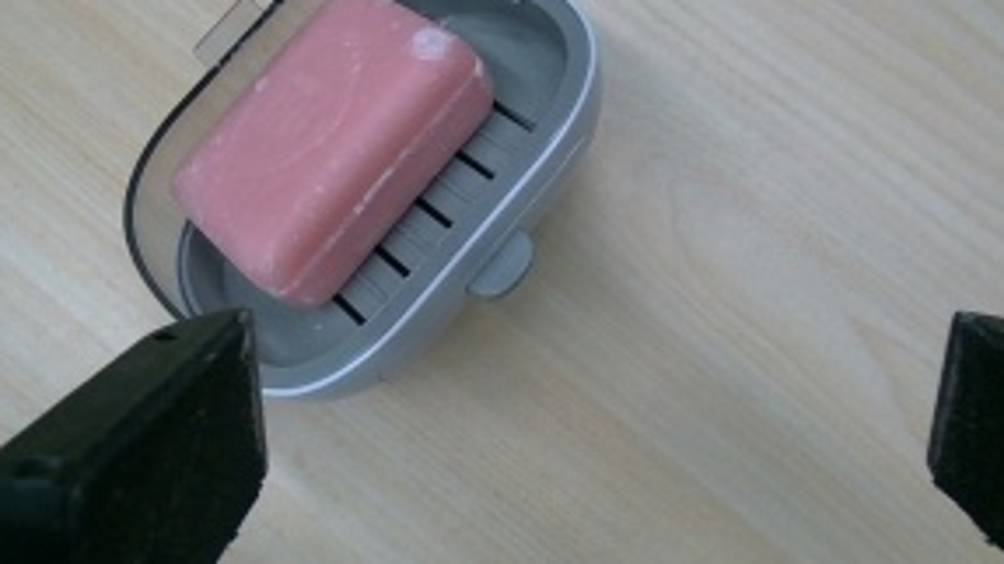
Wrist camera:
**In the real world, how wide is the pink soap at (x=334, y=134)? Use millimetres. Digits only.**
49

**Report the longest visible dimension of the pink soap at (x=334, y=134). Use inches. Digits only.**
2.9

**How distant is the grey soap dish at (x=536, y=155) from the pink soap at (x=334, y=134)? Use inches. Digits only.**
1.9

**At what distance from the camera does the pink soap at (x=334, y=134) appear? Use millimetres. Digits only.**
177

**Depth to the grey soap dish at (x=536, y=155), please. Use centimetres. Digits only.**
18.5

